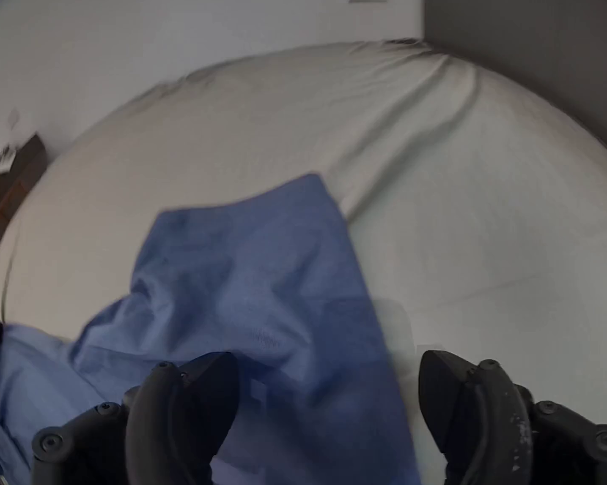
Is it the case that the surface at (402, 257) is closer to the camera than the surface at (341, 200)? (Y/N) Y
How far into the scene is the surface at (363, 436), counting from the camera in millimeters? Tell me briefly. Roughly 84mm.
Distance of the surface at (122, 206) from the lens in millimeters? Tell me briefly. 239mm or so.
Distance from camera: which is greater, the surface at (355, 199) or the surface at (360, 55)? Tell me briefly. Looks like the surface at (360, 55).
